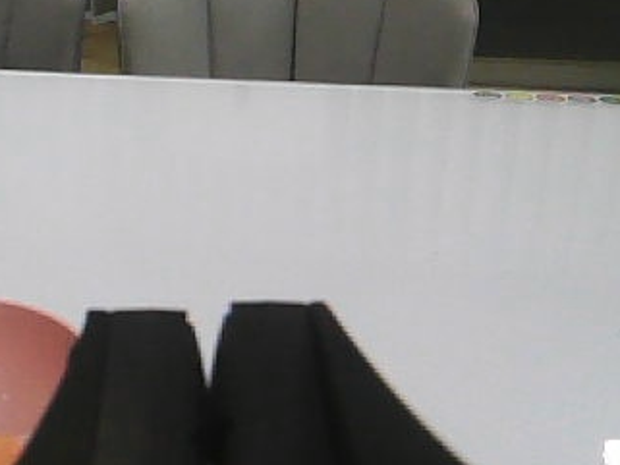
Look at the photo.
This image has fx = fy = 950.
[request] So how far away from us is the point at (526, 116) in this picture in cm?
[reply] approximately 86.0 cm
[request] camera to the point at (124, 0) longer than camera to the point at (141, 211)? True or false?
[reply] true
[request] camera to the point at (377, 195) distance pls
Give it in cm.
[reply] approximately 68.8 cm
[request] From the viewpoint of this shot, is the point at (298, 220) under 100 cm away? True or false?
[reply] true
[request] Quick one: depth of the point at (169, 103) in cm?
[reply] approximately 84.1 cm
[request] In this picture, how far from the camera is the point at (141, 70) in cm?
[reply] approximately 124.5 cm
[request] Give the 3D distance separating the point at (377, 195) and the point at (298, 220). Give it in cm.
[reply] approximately 7.4 cm
